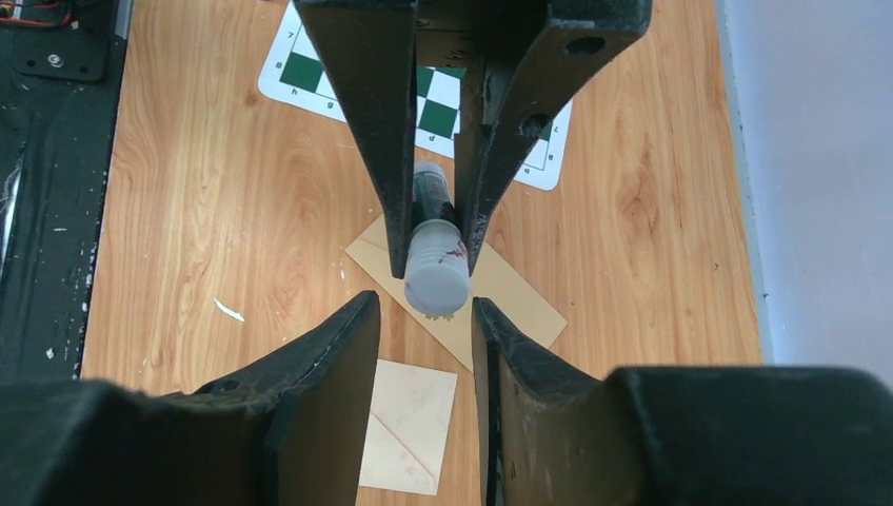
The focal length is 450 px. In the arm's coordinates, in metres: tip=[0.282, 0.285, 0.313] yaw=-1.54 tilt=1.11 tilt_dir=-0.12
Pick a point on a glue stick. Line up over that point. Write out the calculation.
Glue stick: pixel (438, 284)
Where the gripper would land: (424, 305)
Error right in the image ≈ 0.000 m
Error up in the image ≈ 0.004 m
Image right, in the arm's axes = (cos(yaw), sin(yaw)) = (cos(-1.54), sin(-1.54)) = (0.031, -1.000)
Image up, in the arm's axes = (-sin(yaw), cos(yaw)) = (1.000, 0.031)
Move = error right × image right + error up × image up = 0.000 × (0.031, -1.000) + 0.004 × (1.000, 0.031) = (0.004, 0.000) m
Target = tip + move = (0.282, 0.285) + (0.004, 0.000) = (0.286, 0.285) m
Length of the move = √(0.004² + 0.000²) = 0.004 m
Lined up to begin with (within 0.02 m)? 0.004 < 0.02, so yes
